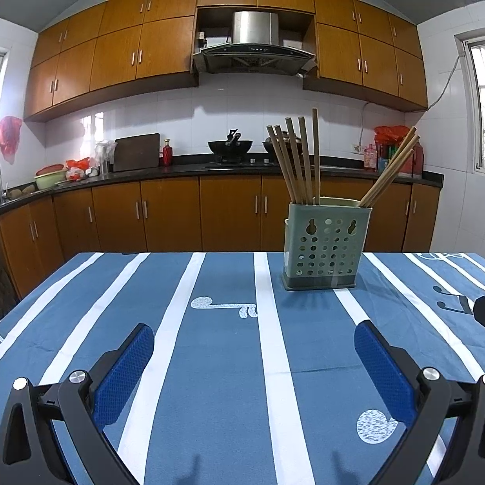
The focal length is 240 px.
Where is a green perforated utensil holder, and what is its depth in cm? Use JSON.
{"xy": [324, 245], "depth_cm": 36.4}
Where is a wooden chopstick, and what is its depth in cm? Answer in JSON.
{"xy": [269, 128], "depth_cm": 26.1}
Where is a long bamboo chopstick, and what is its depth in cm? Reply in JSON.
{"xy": [302, 193], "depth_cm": 32.5}
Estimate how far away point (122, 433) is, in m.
0.15
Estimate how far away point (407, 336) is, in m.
0.27
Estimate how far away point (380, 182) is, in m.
0.31
